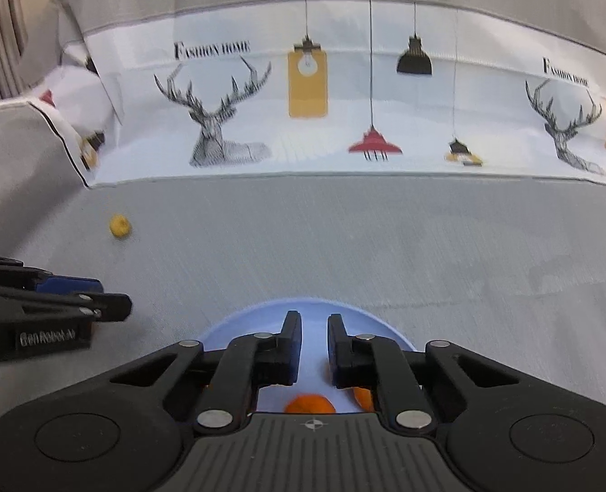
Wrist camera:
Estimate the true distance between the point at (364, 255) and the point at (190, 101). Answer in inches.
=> They're about 15.3 in apart.
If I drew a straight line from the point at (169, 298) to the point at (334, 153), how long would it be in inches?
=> Close to 12.2 in.
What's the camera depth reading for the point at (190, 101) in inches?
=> Approximately 19.9 in.
